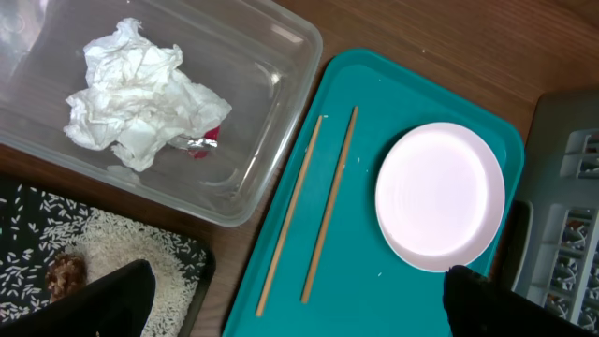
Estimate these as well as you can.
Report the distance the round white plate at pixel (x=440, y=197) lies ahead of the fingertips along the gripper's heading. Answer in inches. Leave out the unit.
10.6

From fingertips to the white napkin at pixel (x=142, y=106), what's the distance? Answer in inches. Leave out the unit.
9.4

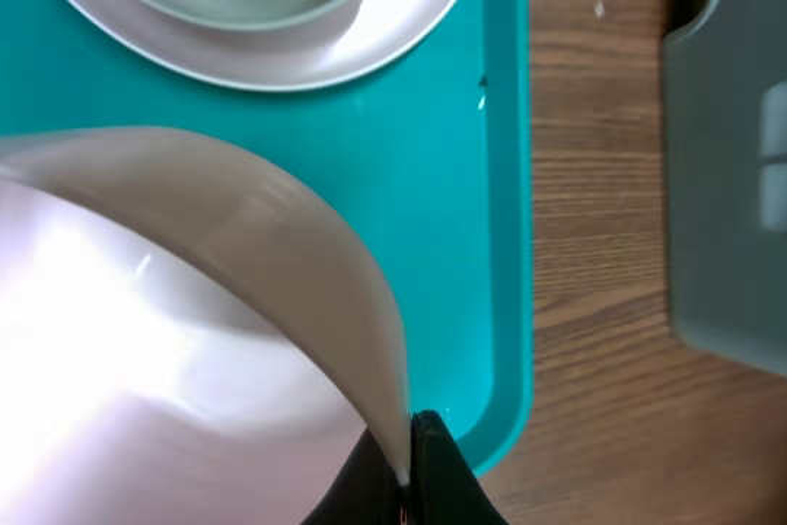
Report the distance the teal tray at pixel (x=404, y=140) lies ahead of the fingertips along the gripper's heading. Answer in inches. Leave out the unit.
5.8

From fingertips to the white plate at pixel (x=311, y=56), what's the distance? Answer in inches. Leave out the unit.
6.2

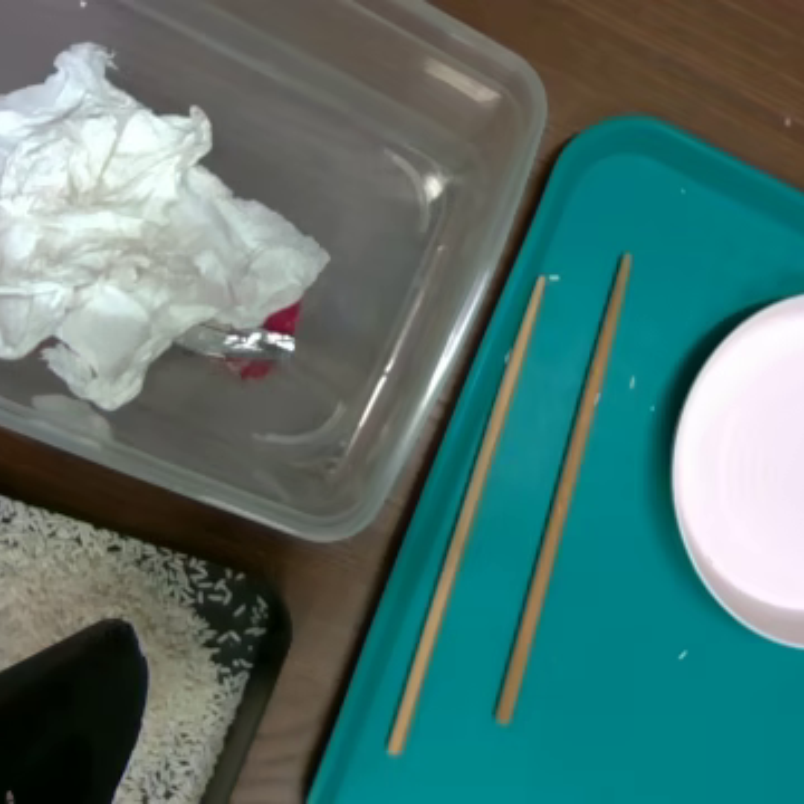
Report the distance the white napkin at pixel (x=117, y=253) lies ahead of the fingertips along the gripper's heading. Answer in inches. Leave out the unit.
7.8

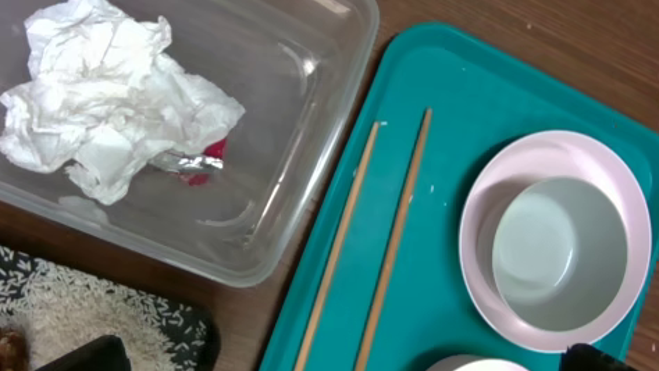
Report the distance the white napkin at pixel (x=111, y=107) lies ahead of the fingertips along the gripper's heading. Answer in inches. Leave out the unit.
7.6

